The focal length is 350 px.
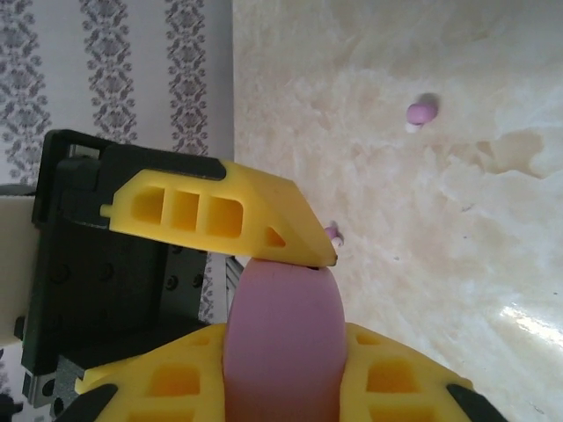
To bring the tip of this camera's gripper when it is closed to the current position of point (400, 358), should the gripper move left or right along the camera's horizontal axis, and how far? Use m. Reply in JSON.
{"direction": "right", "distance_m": 0.024}

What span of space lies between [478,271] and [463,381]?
0.200 m

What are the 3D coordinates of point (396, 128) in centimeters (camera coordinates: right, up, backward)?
(9.7, 7.3, -29.1)

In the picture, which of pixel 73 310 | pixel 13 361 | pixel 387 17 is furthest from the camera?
pixel 13 361

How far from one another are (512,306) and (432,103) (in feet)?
0.495

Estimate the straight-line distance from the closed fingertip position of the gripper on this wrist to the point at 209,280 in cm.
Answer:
73.0

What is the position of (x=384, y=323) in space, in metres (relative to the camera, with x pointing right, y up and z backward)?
(0.099, -0.104, -0.331)

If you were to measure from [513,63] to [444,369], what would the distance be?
0.684 feet

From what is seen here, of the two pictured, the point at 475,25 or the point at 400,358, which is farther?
the point at 475,25

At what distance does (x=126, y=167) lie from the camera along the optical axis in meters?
0.101

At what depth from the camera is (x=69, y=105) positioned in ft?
1.933

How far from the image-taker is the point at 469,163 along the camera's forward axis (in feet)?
0.773

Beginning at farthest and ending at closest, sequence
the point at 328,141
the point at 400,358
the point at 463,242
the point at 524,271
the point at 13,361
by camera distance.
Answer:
the point at 13,361
the point at 328,141
the point at 463,242
the point at 524,271
the point at 400,358

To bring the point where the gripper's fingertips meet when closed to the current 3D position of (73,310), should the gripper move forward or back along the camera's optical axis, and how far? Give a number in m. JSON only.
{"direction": "forward", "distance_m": 0.023}

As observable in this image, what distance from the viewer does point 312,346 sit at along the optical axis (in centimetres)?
7.5

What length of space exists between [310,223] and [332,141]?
29.2 centimetres

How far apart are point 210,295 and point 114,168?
2.432 feet

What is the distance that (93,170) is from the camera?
0.105m

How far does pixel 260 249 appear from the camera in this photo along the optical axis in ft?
0.298

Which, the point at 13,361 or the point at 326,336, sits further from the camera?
the point at 13,361

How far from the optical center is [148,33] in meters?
0.613

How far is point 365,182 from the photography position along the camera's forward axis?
1.097ft

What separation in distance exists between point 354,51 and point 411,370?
32.1 centimetres

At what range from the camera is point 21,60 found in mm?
545

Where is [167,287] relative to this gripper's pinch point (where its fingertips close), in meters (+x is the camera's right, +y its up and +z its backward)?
(-0.048, 0.005, -0.049)

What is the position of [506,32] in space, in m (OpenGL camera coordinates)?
(0.135, 0.109, -0.205)

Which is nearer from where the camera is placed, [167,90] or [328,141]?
[328,141]
